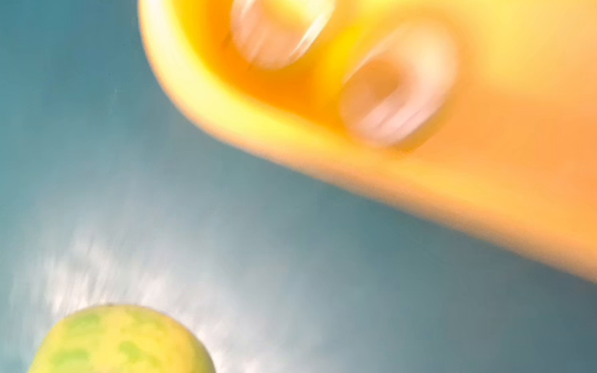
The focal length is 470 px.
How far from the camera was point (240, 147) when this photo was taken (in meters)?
0.211

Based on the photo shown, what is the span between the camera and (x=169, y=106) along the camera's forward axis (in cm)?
21.0

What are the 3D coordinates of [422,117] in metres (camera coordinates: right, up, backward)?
(0.043, 0.025, -0.194)

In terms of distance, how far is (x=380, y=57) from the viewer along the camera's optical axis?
19.9 cm

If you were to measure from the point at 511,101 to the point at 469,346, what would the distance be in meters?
0.093

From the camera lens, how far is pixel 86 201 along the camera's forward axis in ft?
0.685

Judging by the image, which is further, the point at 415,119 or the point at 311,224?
the point at 311,224

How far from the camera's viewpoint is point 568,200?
0.708ft

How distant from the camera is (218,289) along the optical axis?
213 millimetres

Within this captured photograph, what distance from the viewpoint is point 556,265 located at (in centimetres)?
21.9

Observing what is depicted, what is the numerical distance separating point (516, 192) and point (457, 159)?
0.080ft

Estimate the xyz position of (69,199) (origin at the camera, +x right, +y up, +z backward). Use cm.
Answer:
(-11.0, -0.6, -20.8)

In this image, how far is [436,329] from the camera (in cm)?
21.8

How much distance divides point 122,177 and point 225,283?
6.6cm

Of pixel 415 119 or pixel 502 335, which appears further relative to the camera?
pixel 502 335

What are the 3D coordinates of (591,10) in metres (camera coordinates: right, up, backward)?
(0.107, 0.064, -0.213)

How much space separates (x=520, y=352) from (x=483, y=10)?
128 millimetres

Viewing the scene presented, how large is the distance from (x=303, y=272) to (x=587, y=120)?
0.395 ft

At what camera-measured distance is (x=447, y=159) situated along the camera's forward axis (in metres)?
0.213

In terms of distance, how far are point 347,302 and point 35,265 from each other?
0.147 metres
